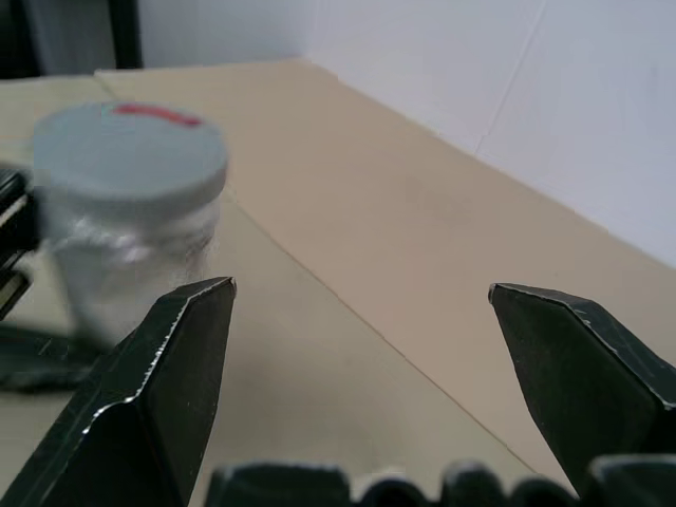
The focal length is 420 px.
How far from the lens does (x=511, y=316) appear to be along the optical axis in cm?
9.2

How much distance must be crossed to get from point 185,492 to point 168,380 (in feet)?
0.067

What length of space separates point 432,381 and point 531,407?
20.0 cm

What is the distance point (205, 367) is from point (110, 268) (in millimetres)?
46

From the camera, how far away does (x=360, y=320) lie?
12.28 inches

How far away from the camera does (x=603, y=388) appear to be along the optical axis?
0.210 feet

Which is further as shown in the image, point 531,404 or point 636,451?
point 531,404

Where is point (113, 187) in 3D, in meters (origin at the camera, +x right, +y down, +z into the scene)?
(-0.050, -0.015, 0.092)

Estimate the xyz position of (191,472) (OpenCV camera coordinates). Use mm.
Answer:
(-24, 38, 70)

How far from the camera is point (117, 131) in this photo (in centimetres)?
10.6

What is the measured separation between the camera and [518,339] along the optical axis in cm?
9.0

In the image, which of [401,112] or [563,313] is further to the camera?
[401,112]

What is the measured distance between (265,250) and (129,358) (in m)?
0.292

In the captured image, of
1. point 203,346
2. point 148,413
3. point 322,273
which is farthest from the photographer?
point 322,273

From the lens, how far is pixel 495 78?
58.9 centimetres

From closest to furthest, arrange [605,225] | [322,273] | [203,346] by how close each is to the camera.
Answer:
[203,346] < [322,273] < [605,225]

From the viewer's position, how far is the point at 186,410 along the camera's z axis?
6.8cm

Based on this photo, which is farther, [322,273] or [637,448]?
[322,273]

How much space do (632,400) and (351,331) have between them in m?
0.248

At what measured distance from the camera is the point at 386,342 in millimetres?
299

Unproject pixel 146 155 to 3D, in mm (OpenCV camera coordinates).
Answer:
(-47, -24, 102)

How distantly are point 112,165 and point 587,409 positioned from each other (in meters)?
0.110

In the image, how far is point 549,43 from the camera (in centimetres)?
52.8
